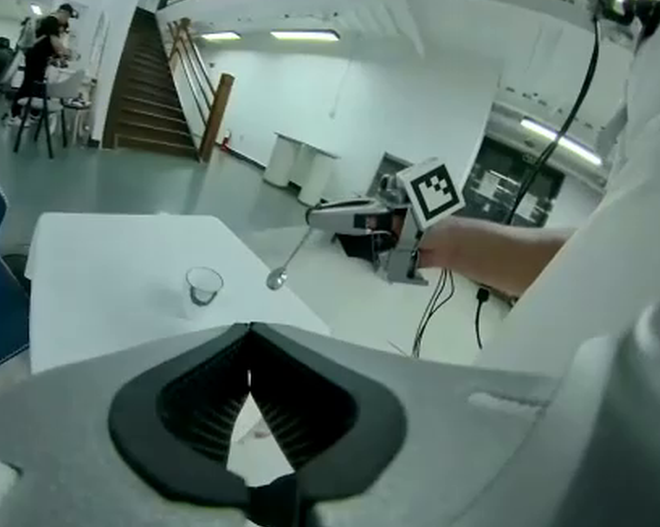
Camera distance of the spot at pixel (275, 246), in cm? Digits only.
216

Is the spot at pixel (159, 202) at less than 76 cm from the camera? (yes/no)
No

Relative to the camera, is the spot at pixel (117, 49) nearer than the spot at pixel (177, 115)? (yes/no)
Yes

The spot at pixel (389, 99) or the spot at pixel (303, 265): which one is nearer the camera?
spot at pixel (303, 265)

